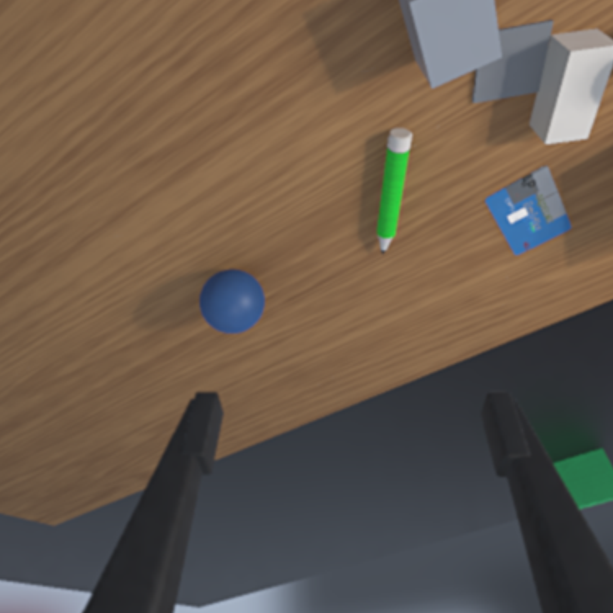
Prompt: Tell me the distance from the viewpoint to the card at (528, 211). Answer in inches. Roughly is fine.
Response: 16 in.

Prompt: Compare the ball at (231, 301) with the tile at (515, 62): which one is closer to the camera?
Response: It looks like the tile is nearer.

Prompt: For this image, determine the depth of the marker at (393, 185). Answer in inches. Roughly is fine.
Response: It's 14 in away.

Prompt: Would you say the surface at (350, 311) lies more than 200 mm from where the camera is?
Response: Yes

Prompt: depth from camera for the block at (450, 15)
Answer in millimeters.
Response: Close to 247 mm.

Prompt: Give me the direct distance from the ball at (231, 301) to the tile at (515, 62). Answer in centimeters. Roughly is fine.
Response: They're about 27 cm apart.

